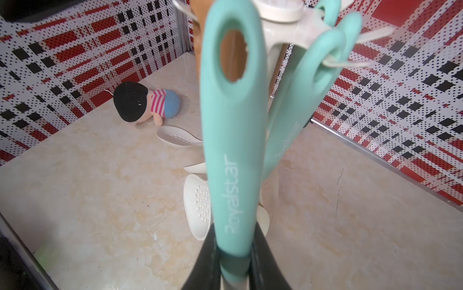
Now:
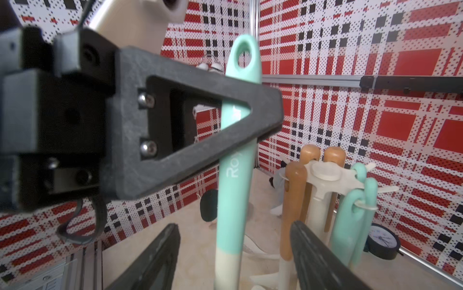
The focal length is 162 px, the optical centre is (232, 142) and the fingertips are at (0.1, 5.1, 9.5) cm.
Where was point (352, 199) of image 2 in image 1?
[321, 52]
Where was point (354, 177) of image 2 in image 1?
[320, 20]
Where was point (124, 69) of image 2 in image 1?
out of view
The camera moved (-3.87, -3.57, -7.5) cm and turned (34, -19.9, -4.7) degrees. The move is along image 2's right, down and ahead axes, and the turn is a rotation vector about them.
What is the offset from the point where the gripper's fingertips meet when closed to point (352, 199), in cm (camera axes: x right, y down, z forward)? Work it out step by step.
Match in image 1: (321, 52)
Lens distortion: small
Corrected for the turn = (321, 52) rotated by (-34, 19.9, 4.7) degrees = (399, 158)
Shift in x = 399 − 352 = 47 px
Pixels from centre = 399 − 232 = 167 px
Depth = (focal length × move right − pixels from centre × move ahead) / shift = (162 × (-3.87) − 167 × (-7.5)) / 47 = (-626.94 − (-1252.5)) / 47 = 625.56 / 47 = 13.3 cm
Right of the camera ≈ 9.8 cm
Down from the camera ≈ 4.3 cm
From the fingertips = (right, down, depth) − fingertips = (9.8, 4.3, 13.3) − (0.1, 5.1, 9.5) = (9.7, -0.8, 3.8) cm
Between the fingers? no
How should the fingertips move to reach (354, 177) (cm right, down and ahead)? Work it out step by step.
Match in image 1: (320, 20)
Lens distortion: small, but non-square pixels can throw off triangulation
Estimated depth ≈ 15.6 cm
Right of the camera ≈ 11.7 cm
Down from the camera ≈ 3.1 cm
From the fingertips = (right, down, depth) − fingertips = (11.7, 3.1, 15.6) − (0.1, 5.1, 9.5) = (11.6, -2.0, 6.1) cm
Between the fingers? no
